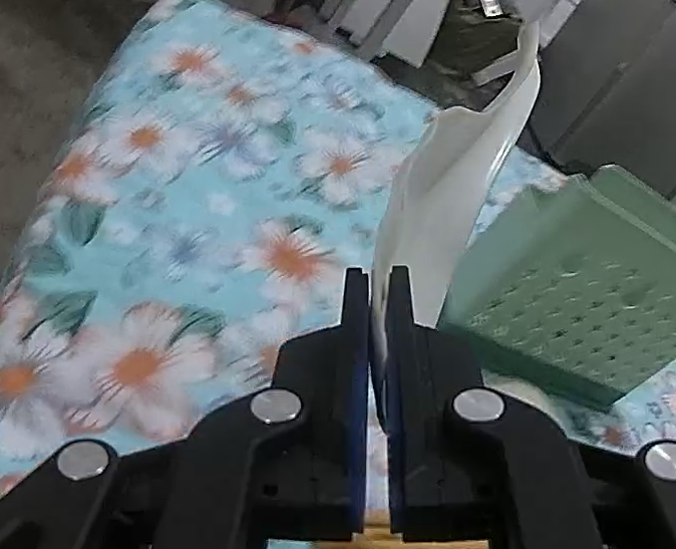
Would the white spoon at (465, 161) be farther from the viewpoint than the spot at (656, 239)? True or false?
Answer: false
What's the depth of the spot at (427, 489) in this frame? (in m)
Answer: 0.073 m
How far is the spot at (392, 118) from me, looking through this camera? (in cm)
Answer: 51.6 cm
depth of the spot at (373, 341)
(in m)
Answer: 0.109 m
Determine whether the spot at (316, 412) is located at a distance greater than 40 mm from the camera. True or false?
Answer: true
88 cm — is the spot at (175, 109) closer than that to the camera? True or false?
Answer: true
